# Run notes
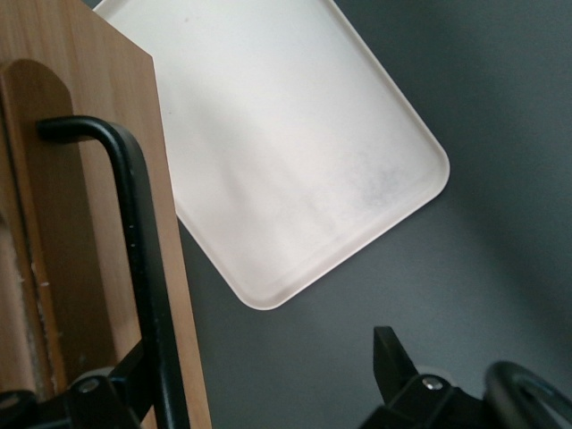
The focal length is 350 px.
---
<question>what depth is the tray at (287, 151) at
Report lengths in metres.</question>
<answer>0.371m</answer>
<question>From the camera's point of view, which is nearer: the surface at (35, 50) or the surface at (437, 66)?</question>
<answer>The surface at (35, 50)</answer>
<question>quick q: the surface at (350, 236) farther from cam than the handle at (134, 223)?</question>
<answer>Yes</answer>
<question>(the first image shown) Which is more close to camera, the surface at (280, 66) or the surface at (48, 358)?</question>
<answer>The surface at (48, 358)</answer>
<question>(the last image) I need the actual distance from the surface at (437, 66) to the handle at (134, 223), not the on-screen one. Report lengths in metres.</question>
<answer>0.341m</answer>
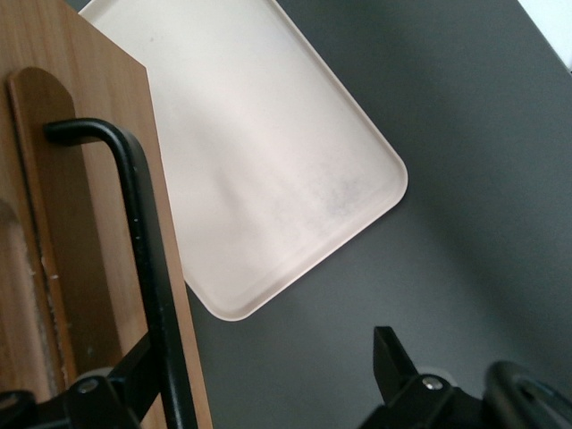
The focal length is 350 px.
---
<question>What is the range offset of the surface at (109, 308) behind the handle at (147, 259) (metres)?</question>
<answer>0.031m</answer>
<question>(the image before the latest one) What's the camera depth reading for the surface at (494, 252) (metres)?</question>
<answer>0.358m</answer>
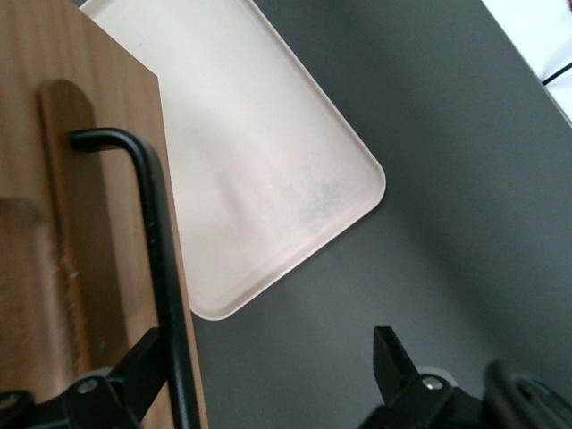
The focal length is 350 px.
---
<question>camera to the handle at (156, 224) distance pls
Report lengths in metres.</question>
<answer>0.130m</answer>
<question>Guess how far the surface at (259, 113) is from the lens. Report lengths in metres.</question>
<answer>0.385m</answer>
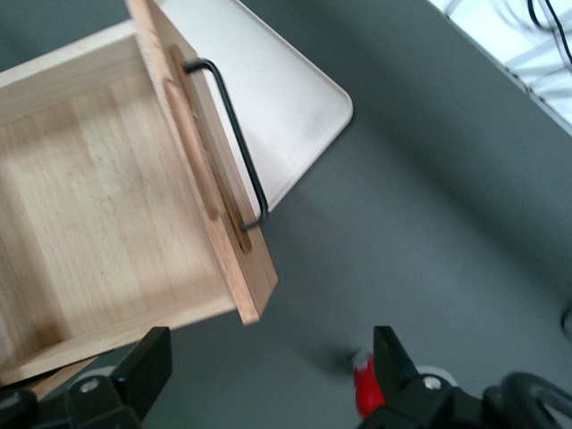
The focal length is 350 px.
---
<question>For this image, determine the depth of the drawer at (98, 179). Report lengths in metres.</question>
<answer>0.394m</answer>
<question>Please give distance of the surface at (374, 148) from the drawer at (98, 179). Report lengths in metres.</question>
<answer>0.399m</answer>
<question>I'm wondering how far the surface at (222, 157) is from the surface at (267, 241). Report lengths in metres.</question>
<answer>0.278m</answer>
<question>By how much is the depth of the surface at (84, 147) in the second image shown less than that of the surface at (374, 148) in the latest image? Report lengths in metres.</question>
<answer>0.409m</answer>
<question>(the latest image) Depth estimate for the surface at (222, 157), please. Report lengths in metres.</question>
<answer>0.336m</answer>
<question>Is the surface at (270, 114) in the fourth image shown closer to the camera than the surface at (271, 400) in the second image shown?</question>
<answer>No</answer>
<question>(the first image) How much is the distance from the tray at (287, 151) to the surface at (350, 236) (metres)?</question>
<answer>0.114m</answer>
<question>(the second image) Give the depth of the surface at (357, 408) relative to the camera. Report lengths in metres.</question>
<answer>0.391m</answer>
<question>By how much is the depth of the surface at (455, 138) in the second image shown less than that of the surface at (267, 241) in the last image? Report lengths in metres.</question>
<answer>0.234m</answer>
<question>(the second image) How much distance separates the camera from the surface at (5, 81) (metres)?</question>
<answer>0.120m</answer>
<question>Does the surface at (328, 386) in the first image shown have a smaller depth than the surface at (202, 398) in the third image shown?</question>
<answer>No</answer>
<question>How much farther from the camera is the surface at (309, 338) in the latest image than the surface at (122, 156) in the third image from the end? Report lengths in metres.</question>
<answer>0.478m</answer>
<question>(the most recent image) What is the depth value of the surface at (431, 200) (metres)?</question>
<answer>0.558m</answer>
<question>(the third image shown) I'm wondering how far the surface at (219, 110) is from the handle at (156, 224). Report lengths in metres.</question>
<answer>0.288m</answer>
